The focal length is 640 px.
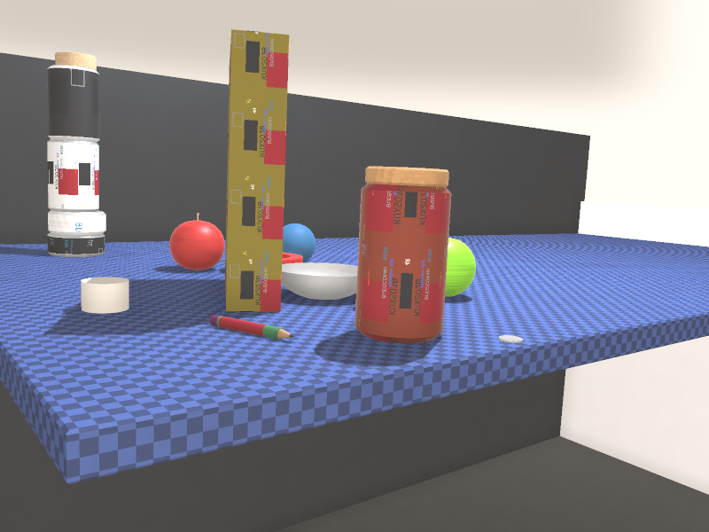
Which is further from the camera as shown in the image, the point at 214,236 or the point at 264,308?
the point at 214,236

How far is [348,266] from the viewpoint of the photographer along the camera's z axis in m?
0.807

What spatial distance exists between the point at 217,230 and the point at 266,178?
0.302 metres

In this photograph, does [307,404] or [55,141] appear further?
[55,141]

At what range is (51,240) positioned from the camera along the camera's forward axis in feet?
3.288

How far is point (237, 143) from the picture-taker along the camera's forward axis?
628 millimetres

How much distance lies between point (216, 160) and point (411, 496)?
105.2 centimetres

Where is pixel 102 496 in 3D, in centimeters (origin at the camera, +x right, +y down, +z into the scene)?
(-50.6, 46.4, 129.3)

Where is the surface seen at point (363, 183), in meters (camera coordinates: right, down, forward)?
(0.023, -0.203, 1.590)

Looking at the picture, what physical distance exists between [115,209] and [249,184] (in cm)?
69.7

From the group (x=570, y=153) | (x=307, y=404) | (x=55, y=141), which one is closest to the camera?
(x=307, y=404)

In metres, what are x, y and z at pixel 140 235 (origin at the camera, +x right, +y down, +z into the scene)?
(-0.423, -0.060, 1.271)

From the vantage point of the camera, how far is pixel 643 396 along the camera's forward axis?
79.01 inches

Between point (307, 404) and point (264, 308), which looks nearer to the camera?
point (307, 404)

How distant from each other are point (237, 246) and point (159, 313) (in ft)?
0.324

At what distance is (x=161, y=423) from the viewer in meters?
0.366

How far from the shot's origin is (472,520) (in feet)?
5.430

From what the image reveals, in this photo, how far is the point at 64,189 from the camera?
0.987 meters

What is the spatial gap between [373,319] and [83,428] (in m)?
0.269

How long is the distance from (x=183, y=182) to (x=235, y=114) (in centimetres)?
72.5

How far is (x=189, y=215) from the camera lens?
1327 mm

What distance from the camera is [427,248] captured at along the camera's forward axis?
542 mm

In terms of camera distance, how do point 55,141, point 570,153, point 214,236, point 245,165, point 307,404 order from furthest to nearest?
point 570,153 > point 55,141 > point 214,236 > point 245,165 > point 307,404
